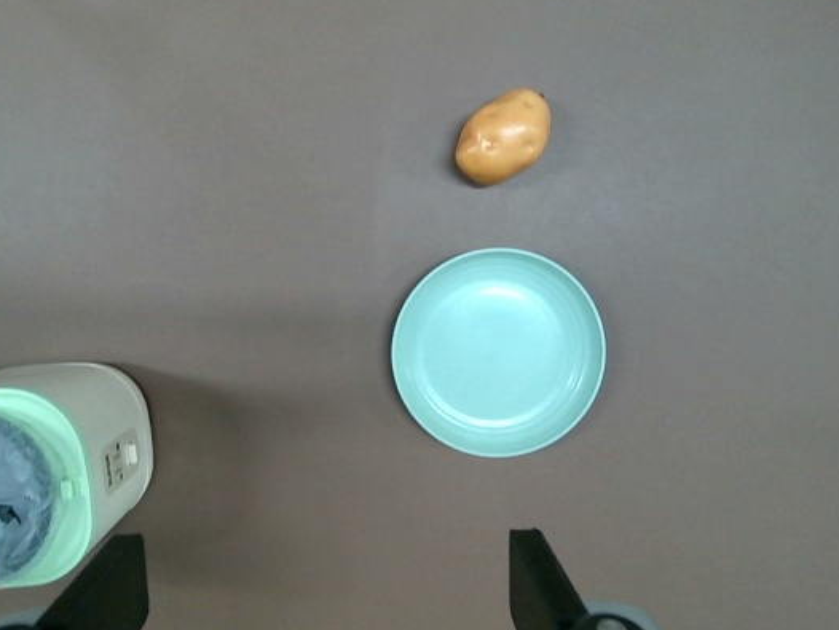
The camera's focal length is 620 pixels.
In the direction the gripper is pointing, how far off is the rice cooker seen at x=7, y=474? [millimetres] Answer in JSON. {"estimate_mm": 291}
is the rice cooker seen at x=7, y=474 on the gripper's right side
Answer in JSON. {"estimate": false}
